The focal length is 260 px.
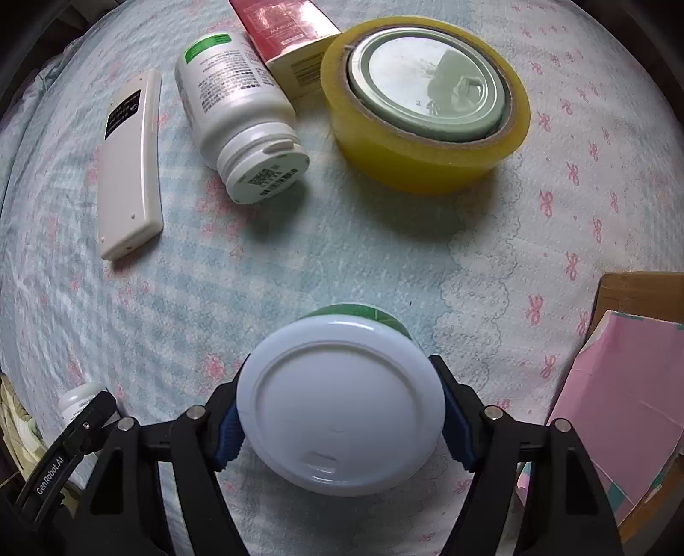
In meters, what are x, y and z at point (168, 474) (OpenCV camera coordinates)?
(-0.145, 0.151, 0.139)

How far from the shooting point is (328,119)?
12.0 centimetres

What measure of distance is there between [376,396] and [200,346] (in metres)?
0.11

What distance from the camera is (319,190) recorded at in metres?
0.12

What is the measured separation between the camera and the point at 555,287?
10.8 centimetres

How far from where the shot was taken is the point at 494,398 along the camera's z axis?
12.1 centimetres

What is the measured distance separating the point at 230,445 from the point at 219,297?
8.0cm

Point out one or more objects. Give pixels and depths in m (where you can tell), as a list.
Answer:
- red box [286, 30]
- white remote [128, 162]
- tin [427, 102]
- white lid [340, 404]: 0.077 m

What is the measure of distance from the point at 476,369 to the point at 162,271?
0.611 ft

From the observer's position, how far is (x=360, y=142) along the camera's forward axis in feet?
0.28

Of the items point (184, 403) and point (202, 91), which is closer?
point (202, 91)

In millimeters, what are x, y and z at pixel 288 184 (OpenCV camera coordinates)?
(-26, -51, 115)

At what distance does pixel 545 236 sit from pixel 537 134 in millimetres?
61

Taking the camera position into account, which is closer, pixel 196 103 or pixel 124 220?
pixel 196 103

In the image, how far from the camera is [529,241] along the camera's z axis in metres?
0.11

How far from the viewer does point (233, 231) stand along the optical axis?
0.13 meters

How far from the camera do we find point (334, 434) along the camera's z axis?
0.252 ft
